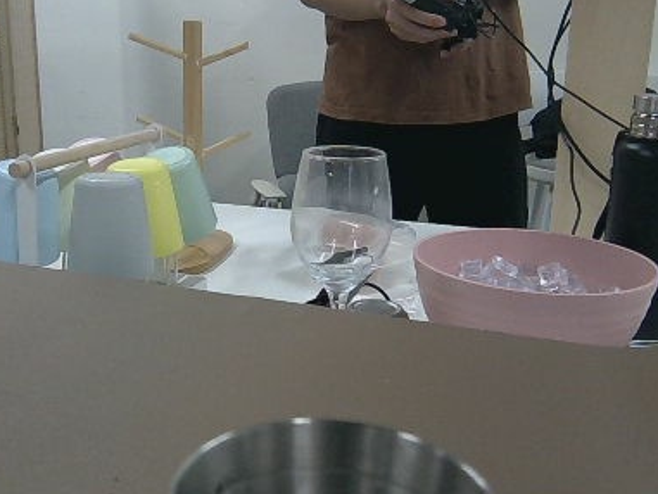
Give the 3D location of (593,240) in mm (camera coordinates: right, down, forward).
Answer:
(240, -6, 761)

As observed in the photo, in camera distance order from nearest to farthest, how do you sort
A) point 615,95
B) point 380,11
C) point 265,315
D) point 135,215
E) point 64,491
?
point 64,491
point 265,315
point 135,215
point 615,95
point 380,11

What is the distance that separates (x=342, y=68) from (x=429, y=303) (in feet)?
2.958

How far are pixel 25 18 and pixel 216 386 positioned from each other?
70.62 inches

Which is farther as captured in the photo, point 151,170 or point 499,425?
point 151,170

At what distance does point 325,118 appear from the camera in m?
1.546

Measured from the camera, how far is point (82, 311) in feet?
1.677

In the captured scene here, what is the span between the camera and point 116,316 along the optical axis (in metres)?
0.507

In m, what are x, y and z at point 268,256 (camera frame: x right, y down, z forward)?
(-0.077, 0.012, 1.017)

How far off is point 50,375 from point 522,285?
1.397 ft

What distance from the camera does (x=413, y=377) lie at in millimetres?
437

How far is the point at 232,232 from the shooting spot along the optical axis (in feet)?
3.692

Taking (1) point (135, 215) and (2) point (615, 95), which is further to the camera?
(2) point (615, 95)

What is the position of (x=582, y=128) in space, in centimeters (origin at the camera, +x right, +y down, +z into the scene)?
(31.3, -14.7, 102.6)

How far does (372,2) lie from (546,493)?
3.839 ft

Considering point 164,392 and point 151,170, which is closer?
point 164,392

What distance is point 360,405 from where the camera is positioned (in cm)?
40.3

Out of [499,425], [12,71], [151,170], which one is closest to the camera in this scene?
[499,425]

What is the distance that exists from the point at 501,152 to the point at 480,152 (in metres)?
0.041

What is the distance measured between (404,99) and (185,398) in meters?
1.122

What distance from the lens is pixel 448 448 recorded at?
1.200ft

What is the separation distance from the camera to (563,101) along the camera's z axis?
1038 mm

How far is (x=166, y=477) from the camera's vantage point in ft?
1.089
